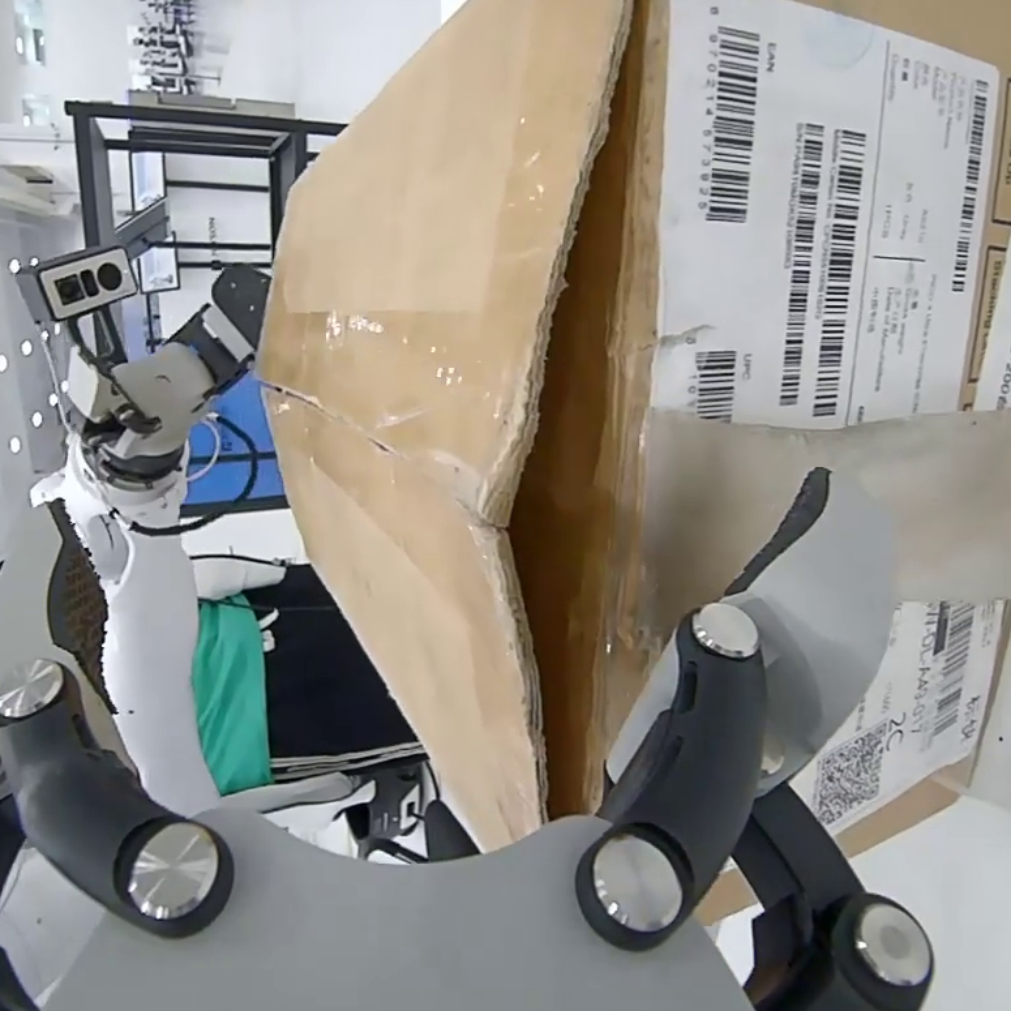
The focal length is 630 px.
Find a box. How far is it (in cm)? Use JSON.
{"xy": [731, 153], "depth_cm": 11.3}
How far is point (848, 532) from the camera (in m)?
0.09
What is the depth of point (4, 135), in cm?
467.2
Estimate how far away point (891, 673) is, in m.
0.16
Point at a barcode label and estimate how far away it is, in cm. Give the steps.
Location: (737, 48)
Edge pixels: (728, 222), (737, 27)
Apparent size = √((737 − 728)² + (222 − 27)²) = 195 px
True size ≈ 3.4 cm
Distance = focal length × true size ÷ apparent size = 630 × 3.4 ÷ 195 = 11.0 cm
